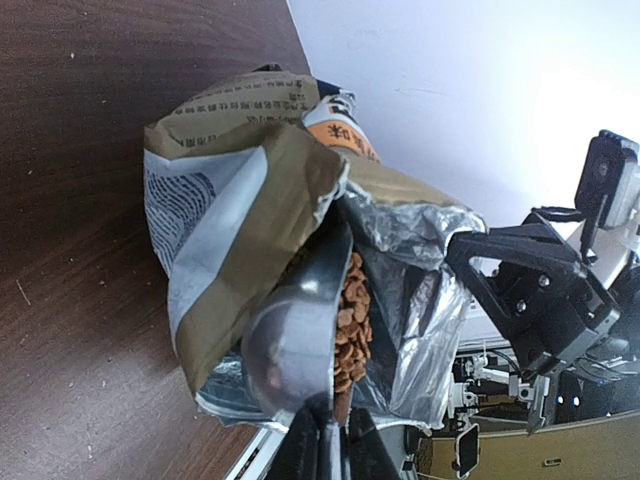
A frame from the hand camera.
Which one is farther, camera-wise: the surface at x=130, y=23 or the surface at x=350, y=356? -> The surface at x=130, y=23.
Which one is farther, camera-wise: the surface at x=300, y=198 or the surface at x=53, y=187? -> The surface at x=53, y=187.
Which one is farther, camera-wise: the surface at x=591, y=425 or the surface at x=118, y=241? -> The surface at x=591, y=425.
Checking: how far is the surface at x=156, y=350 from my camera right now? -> 246 millimeters.
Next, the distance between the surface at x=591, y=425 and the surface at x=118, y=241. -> 3428 millimeters.
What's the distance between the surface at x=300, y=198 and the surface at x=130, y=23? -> 317 millimeters.
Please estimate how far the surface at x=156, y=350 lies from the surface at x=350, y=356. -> 193 millimeters.
